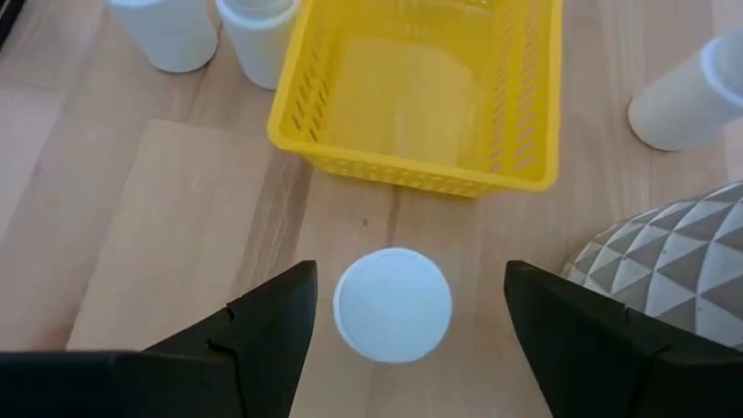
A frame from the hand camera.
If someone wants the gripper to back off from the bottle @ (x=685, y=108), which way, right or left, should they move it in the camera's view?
Left.
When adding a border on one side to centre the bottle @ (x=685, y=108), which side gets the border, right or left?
Right.
